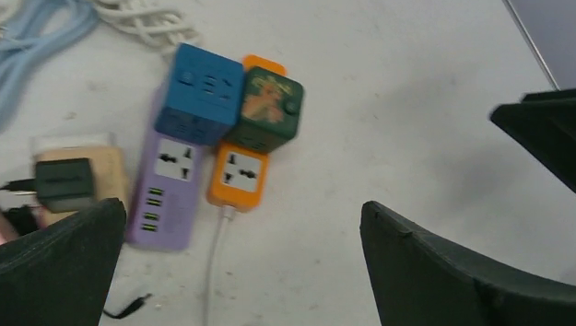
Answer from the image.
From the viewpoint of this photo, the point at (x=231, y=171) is 0.375 m away.
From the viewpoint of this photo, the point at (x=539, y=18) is 0.686 m away.
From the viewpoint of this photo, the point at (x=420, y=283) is 0.097 m away.
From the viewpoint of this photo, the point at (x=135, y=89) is 0.391 m away.
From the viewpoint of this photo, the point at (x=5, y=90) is 0.321 m away.
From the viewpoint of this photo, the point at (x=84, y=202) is 0.253 m away.
